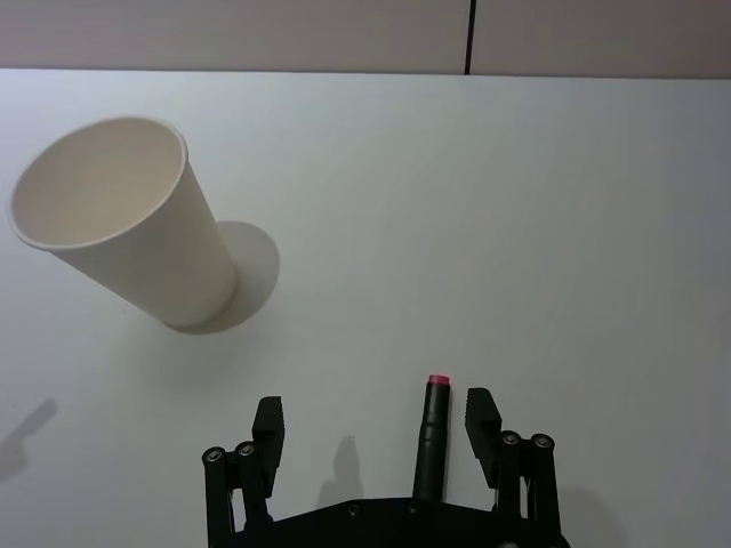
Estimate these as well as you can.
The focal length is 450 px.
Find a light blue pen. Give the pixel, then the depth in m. Not in view.
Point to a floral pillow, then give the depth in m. Can't see any floral pillow.
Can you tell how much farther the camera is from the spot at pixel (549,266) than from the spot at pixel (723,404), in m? 0.054 m.
